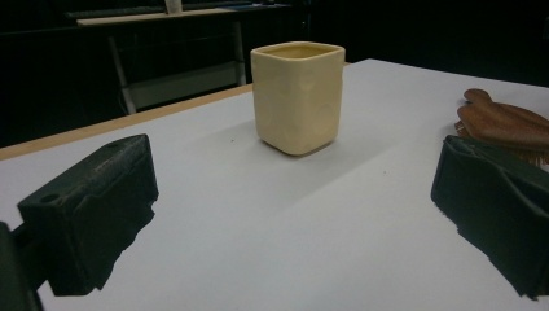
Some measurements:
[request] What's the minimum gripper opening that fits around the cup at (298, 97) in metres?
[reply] Probably around 0.097 m.
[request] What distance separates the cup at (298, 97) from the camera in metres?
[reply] I'd say 0.276 m.
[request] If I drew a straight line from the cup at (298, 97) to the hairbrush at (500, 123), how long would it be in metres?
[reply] 0.204 m
